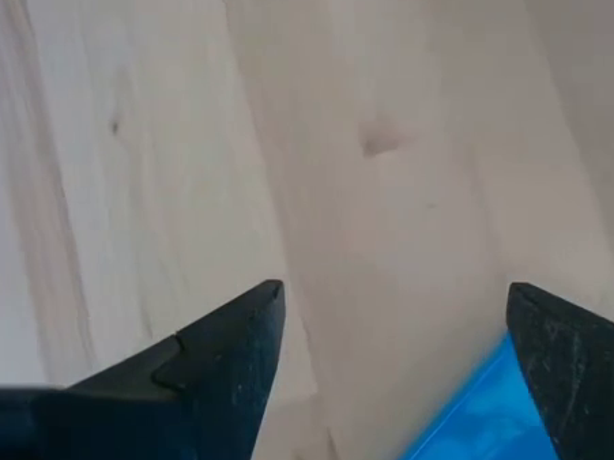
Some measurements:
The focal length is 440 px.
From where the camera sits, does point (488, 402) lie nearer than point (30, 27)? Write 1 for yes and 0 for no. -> 1
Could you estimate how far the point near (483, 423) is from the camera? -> The camera is 16.8 cm from the point near (483, 423).
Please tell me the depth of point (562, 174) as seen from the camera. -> That's 18.7 cm.
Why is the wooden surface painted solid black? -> The wooden surface is not black; it is a pale, light wood tone.
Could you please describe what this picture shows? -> The picture shows a close view of a pale wooden surface with visible grain, with two dark gripper fingers at the lower edge and part of a bright blue object near the bottom right.
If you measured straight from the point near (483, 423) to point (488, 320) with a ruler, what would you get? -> Looks like 4.2 cm.
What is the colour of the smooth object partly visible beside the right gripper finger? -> The object is bright blue.
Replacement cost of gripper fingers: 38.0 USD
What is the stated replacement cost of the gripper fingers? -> 38.0 USD
